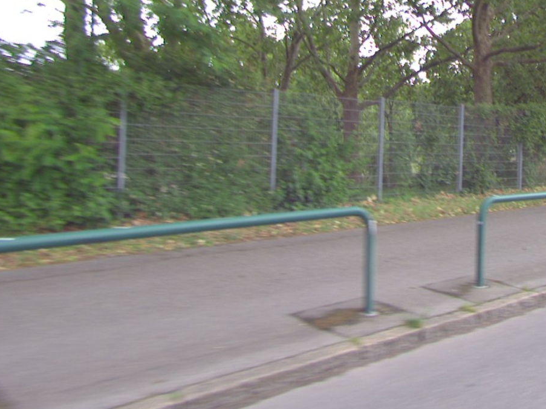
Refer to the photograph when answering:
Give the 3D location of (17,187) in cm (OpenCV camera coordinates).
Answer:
(-306, -23, 795)

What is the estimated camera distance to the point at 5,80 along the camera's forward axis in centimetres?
764

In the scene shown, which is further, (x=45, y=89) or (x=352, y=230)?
(x=352, y=230)

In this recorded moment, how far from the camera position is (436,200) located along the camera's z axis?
11588 millimetres

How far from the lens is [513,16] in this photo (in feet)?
53.6

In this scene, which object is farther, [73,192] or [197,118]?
[197,118]

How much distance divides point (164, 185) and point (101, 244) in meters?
2.10

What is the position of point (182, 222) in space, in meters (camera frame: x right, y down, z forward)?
(-1.23, 0.22, 8.82)

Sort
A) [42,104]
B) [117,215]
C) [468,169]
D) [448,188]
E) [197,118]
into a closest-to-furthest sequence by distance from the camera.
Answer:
[42,104] < [117,215] < [197,118] < [468,169] < [448,188]

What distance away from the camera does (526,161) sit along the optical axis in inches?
572

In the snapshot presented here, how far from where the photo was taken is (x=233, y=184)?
9.58m

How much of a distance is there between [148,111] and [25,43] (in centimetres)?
174

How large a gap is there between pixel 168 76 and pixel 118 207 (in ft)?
6.38

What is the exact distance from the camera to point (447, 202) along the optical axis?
439 inches

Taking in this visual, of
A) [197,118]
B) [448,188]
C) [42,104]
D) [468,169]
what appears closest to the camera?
[42,104]

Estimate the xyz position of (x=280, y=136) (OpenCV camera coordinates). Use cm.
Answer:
(15, -109, 1013)

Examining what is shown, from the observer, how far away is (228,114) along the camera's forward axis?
969cm

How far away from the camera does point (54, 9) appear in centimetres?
849

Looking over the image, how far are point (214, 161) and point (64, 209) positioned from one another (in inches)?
89.5

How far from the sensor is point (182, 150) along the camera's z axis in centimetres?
924

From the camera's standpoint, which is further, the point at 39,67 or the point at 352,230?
the point at 352,230

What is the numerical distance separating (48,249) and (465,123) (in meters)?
9.40

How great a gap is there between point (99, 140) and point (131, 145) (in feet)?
1.49
